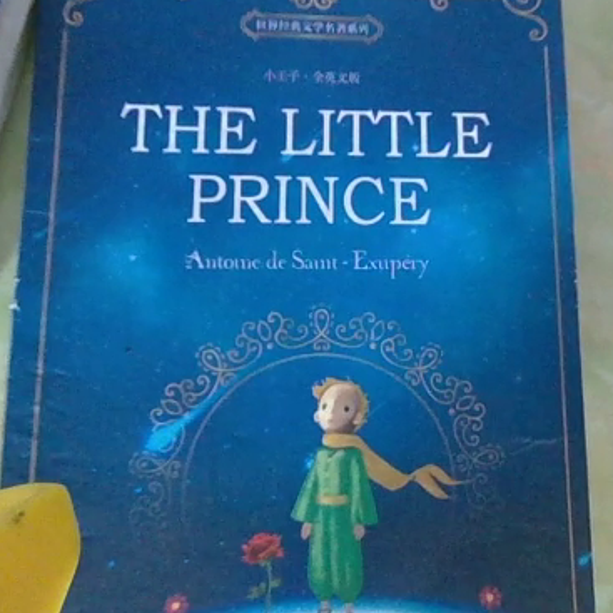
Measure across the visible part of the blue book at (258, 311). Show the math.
Physical size ≈ 14.7 cm
Opposite edges: (17, 311), (577, 311)
Size in the image = 577 - 17 = 560 px
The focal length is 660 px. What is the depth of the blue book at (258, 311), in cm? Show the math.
Distance from the camera = focal length * physical size / size in the image = 660 * 14.7 / 560 = 17.3 cm
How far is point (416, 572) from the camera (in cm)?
16.5
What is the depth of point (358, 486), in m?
0.167
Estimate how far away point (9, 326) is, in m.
0.170
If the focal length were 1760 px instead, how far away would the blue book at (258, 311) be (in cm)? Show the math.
Distance from the camera = focal length * physical size / size in the image = 1760 * 14.7 / 560 = 46.2 cm
